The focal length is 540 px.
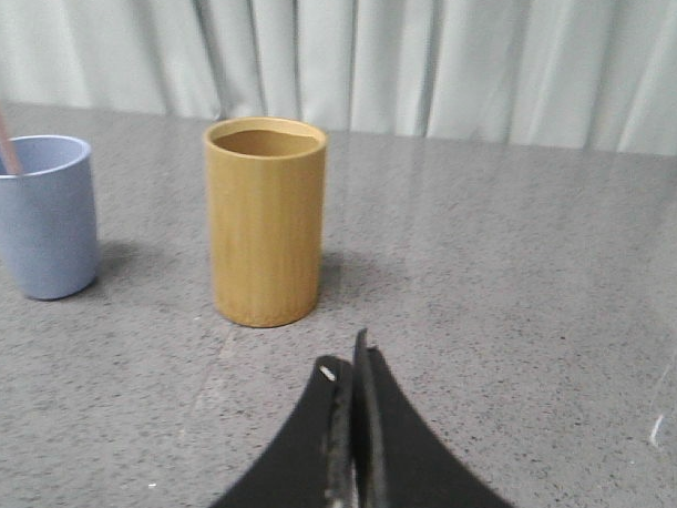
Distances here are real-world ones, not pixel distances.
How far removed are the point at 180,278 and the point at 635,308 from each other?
0.362 metres

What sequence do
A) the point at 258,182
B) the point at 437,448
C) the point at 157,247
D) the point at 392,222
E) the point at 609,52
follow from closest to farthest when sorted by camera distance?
the point at 437,448 < the point at 258,182 < the point at 157,247 < the point at 392,222 < the point at 609,52

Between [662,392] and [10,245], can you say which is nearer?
[662,392]

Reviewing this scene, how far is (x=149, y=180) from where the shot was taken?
0.607m

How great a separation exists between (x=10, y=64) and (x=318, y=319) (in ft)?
2.229

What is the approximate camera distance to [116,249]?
1.577 feet

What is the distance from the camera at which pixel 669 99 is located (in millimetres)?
691

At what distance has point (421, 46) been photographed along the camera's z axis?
709 millimetres

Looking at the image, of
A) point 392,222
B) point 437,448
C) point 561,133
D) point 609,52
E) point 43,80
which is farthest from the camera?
point 43,80

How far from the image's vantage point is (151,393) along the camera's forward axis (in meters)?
0.337

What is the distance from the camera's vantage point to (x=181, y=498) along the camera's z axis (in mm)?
278

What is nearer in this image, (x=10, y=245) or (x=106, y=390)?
(x=106, y=390)

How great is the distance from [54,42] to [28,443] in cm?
64.8

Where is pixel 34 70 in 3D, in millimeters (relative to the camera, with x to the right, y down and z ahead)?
(-437, -264, 790)

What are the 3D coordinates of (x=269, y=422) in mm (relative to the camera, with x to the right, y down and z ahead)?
(-40, 98, 321)

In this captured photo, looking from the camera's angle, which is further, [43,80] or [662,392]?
[43,80]

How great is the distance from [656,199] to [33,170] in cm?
62.1

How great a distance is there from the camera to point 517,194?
61.4 cm

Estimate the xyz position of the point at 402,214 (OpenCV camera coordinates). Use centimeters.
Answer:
(6.6, -4.0, 56.0)

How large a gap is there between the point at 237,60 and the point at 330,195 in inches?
10.76

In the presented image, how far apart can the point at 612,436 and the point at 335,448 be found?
0.301 metres

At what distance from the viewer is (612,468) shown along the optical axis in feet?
0.991

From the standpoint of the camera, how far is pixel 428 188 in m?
0.619
